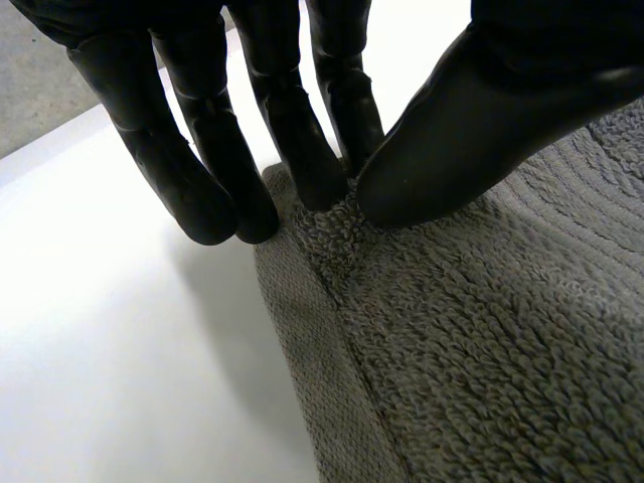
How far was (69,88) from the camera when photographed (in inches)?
19.06

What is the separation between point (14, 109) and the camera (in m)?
0.462

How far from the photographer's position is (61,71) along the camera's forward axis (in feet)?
1.554

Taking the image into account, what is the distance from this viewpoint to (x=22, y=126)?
1.548 feet

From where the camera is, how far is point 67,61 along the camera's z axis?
0.473m

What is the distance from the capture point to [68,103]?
0.489m

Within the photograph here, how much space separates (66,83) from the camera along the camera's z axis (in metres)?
0.480
